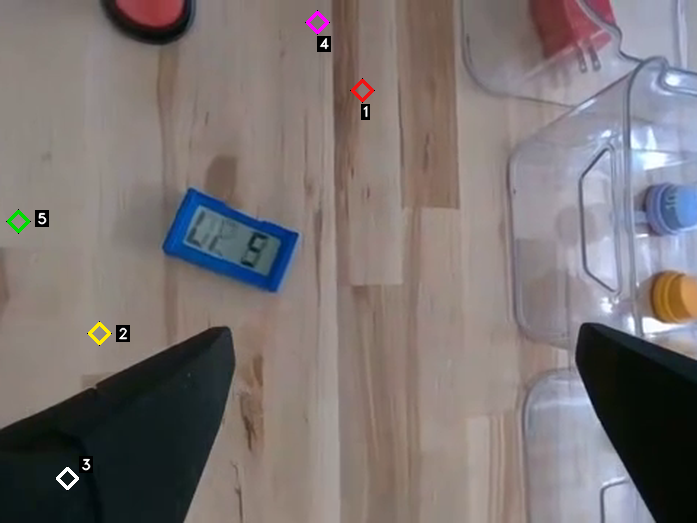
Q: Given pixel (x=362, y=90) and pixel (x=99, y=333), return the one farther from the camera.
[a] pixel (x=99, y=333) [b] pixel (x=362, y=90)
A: [b]
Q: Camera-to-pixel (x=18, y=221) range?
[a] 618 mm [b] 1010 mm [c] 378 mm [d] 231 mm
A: [d]
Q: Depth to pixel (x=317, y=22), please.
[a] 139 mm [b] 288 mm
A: [b]
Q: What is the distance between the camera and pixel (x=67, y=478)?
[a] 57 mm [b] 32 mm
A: [a]
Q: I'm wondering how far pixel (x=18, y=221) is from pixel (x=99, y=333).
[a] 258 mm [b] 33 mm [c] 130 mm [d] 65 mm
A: [d]
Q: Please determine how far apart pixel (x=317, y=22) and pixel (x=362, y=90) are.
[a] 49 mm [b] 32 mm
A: [a]
